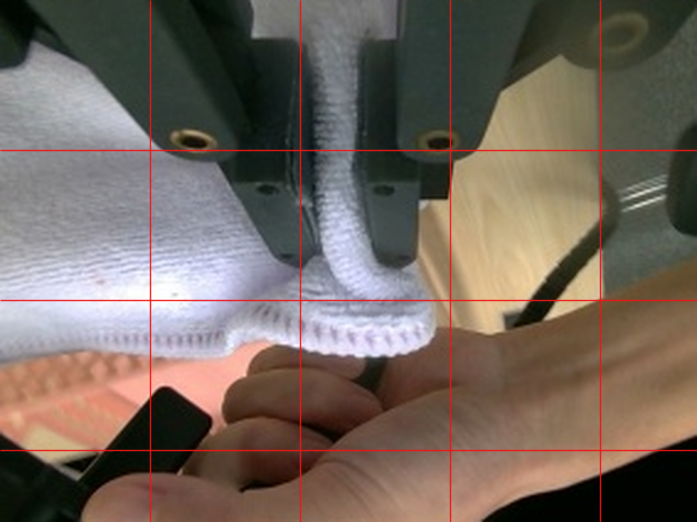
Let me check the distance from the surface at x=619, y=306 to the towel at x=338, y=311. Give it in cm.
A straight line from the surface at x=619, y=306 to the towel at x=338, y=311 would be 12.8 cm long.
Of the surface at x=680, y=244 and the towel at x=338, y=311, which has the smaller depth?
Of the surface at x=680, y=244 and the towel at x=338, y=311, the camera is closer to the towel at x=338, y=311.
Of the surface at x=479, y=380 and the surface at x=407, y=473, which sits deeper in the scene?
Of the surface at x=479, y=380 and the surface at x=407, y=473, the one farther from the camera is the surface at x=479, y=380.
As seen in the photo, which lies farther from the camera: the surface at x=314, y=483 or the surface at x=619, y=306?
In this photo, of the surface at x=314, y=483 and the surface at x=619, y=306, the more distant one is the surface at x=619, y=306.
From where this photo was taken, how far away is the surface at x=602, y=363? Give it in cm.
Along the camera's viewing axis, the surface at x=602, y=363 is 17.4 cm out.
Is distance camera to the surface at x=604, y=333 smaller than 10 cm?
No
